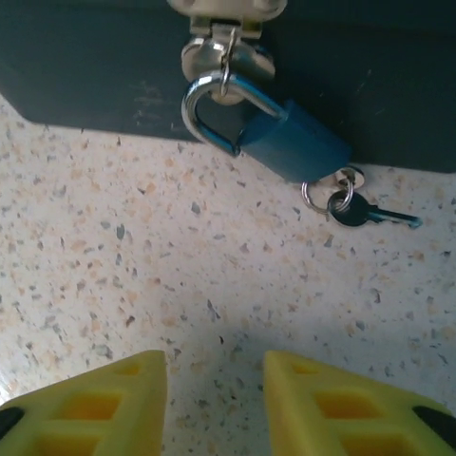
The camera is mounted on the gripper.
Going by the picture alone, is the ringed key at [371, 215] up or down from the blue padlock at [294, 142]? One word. -> down
To open up space between the gripper and the ringed key at [371, 215], which way should the gripper move sideways? -> left
Across the image, toward the ringed key at [371, 215], which way does the blue padlock at [294, 142] need to go? Left or right? -> right
gripper goes 8.5 cm forward, fingertips short of the ringed key at [371, 215]? -> no
